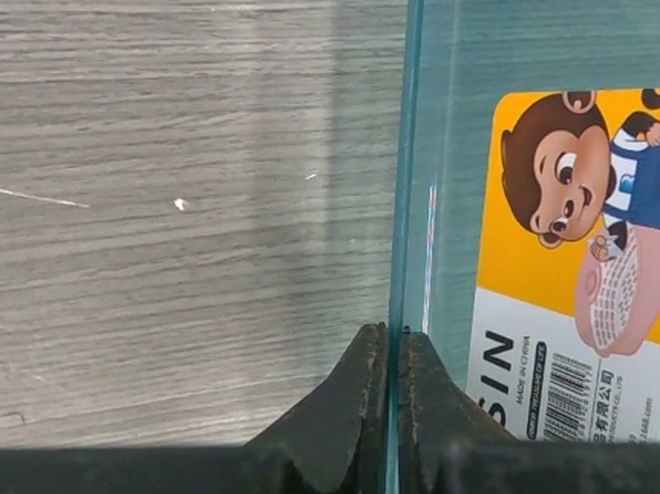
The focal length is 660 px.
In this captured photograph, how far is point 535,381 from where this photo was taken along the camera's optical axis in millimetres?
145

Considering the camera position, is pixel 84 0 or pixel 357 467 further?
pixel 84 0

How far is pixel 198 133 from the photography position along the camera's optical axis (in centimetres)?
18.4

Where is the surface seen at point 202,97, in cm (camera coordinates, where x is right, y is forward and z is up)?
(-3.3, 18.3, 4.0)

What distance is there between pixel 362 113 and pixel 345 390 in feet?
0.345

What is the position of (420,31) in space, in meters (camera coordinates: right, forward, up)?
(0.027, 0.191, 0.062)

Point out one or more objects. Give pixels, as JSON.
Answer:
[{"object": "monkey label", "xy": [593, 263]}]

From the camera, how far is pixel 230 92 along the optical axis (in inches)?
7.25

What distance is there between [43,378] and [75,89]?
7.7 cm

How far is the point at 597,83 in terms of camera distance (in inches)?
7.90

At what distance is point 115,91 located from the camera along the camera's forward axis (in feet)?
0.589

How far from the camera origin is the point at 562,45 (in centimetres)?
19.7

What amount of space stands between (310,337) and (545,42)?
4.48 inches

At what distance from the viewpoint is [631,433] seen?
13.7cm

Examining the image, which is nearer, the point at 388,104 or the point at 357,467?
the point at 357,467

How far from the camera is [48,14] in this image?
17.5 centimetres

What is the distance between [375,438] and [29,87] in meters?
0.134

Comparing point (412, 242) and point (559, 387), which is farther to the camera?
point (412, 242)
